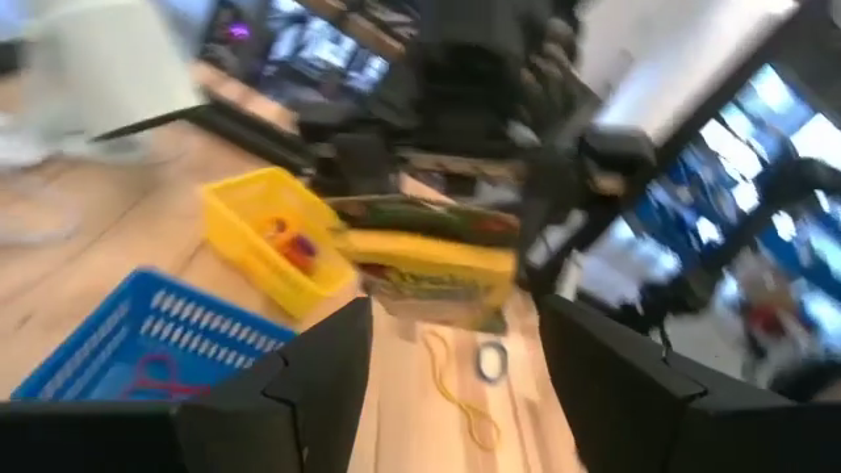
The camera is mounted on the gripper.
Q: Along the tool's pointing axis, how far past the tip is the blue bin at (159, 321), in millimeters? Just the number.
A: 171
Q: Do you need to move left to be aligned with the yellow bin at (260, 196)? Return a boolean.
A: true
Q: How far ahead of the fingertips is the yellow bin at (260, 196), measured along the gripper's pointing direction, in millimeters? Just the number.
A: 354
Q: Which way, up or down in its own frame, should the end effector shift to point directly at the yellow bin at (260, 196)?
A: down
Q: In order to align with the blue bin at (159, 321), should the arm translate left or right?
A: left
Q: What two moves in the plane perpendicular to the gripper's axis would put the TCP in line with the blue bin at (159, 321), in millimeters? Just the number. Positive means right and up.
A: [-202, -104]
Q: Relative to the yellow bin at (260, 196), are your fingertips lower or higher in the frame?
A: lower
